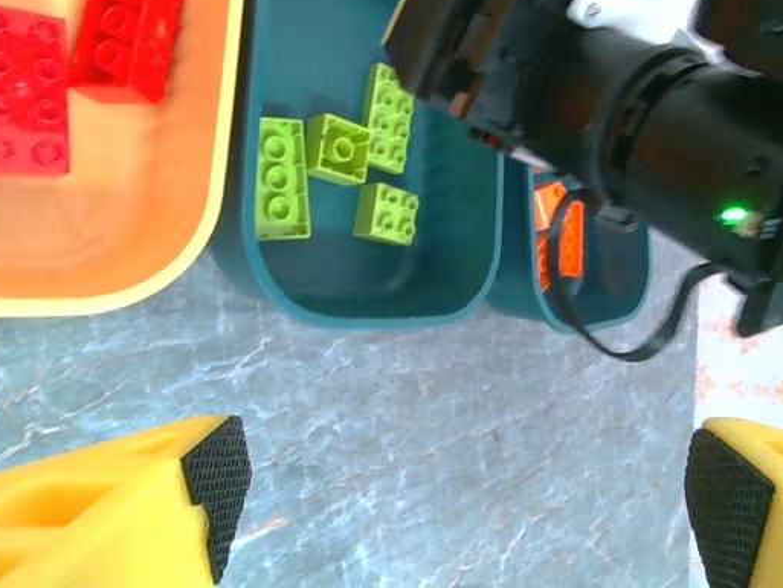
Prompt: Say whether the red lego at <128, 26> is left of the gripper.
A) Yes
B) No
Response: A

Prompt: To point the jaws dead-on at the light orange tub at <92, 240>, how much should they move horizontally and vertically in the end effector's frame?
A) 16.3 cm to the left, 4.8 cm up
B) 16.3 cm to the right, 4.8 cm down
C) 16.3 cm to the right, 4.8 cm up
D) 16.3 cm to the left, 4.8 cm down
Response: D

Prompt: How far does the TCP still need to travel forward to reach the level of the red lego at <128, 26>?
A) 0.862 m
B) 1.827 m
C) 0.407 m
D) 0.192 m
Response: D

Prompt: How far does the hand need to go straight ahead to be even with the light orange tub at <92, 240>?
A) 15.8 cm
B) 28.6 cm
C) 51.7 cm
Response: A

